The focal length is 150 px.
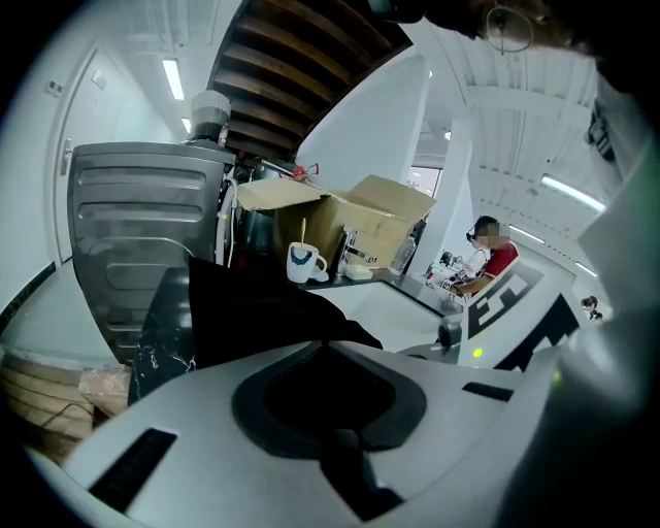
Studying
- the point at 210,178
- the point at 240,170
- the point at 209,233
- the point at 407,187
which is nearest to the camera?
the point at 210,178

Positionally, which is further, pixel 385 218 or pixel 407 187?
pixel 407 187

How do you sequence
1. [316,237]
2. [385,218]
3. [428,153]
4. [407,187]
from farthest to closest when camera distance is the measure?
[428,153], [407,187], [385,218], [316,237]

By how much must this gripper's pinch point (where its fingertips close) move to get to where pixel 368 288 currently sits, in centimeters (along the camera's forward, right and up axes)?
(49.5, 15.0, -4.0)

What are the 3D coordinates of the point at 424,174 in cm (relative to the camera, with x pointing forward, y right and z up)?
(483.4, 357.6, 338.7)

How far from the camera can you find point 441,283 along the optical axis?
3.927ft

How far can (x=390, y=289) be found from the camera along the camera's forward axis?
2.026 ft

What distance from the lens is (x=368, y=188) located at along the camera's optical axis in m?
1.054

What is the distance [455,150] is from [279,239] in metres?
2.122

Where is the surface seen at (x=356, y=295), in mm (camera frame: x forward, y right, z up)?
(544, 97, -110)

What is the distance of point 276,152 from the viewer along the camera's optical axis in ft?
6.250

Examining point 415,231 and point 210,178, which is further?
point 415,231

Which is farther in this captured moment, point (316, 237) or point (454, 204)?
point (454, 204)

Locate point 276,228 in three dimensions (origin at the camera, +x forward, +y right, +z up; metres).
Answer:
(0.812, -0.284, 0.199)

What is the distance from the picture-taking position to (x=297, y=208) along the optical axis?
605 mm

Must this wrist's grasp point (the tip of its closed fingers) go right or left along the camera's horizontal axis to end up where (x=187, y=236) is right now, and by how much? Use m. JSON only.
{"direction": "left", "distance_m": 0.426}

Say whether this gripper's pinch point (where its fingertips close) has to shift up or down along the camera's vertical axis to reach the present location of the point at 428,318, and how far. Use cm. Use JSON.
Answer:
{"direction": "down", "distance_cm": 12.7}

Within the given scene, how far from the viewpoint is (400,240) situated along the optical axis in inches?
30.80

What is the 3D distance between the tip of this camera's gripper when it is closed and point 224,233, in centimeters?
49.9

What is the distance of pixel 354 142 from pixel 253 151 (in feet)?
4.632

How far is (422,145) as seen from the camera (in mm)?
4408

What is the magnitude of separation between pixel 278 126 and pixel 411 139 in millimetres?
1523

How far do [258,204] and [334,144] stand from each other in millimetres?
1637

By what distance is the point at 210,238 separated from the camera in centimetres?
41.1

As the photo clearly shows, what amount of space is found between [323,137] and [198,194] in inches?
76.16

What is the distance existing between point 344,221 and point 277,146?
2.100 m

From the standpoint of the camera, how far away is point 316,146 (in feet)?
5.720
